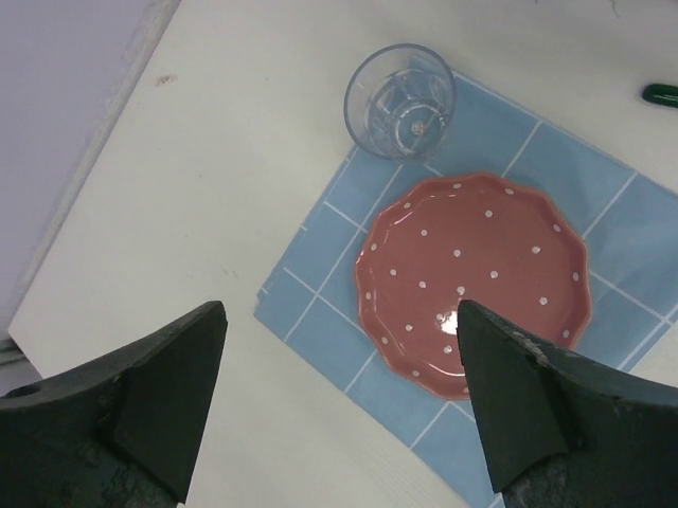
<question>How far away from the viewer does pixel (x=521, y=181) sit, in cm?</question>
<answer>That's 35.1 cm.</answer>
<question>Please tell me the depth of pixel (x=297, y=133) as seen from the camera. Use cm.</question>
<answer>I'd estimate 42.7 cm.</answer>
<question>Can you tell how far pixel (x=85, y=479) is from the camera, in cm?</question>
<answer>6.9 cm or so.</answer>
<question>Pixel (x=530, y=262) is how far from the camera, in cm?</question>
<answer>34.4 cm from the camera.</answer>
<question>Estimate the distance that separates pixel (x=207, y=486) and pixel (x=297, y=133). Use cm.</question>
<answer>Around 41.9 cm.</answer>
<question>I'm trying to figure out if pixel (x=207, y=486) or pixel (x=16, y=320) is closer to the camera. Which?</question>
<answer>pixel (x=207, y=486)</answer>
